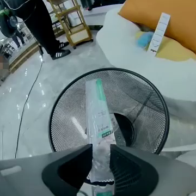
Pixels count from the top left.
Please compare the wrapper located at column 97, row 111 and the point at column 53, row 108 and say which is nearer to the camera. wrapper located at column 97, row 111
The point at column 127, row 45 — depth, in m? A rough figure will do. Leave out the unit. 0.35
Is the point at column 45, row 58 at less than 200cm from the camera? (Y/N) Y
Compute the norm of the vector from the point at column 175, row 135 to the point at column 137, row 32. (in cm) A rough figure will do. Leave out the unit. 58
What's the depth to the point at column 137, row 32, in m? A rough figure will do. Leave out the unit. 0.39
